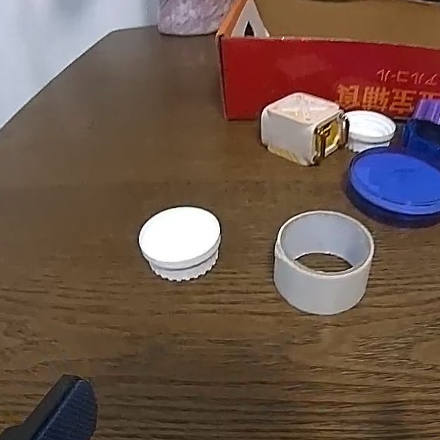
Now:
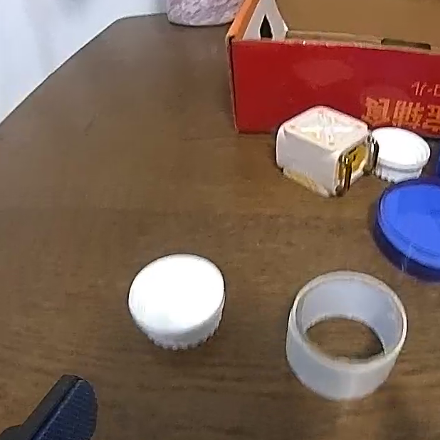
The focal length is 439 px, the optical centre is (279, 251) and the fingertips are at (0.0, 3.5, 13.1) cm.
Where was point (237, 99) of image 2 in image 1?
[225, 88]
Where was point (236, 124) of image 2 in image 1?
[224, 112]
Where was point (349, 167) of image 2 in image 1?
[324, 139]
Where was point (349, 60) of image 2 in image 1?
[322, 53]
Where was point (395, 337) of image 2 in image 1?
[365, 254]
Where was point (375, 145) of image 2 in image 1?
[346, 122]
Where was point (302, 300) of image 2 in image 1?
[286, 229]
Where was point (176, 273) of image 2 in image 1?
[178, 219]
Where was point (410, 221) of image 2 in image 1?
[377, 178]
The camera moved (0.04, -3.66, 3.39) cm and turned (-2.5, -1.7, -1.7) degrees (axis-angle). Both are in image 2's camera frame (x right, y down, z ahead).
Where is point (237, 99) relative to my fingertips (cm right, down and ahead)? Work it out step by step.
In image 1: (225, 88)
Lens distortion: too large to triangulate
Estimated depth ≈ 27.6 cm
Right of the camera ≈ -2.7 cm
Down from the camera ≈ -10.0 cm
Offset = (right, down, depth) - fingertips = (-2.7, -10.0, 27.6) - (0.0, 3.5, 13.1) = (-2.7, -13.5, 14.5) cm
Between the fingers? no
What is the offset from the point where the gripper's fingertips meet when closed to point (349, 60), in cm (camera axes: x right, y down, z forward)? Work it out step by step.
In image 1: (322, 53)
Lens distortion: too large to triangulate
Estimated depth ≈ 24.8 cm
Right of the camera ≈ 4.3 cm
Down from the camera ≈ -11.7 cm
Offset = (right, down, depth) - fingertips = (4.3, -11.7, 24.8) - (0.0, 3.5, 13.1) = (4.3, -15.2, 11.7) cm
Between the fingers? no
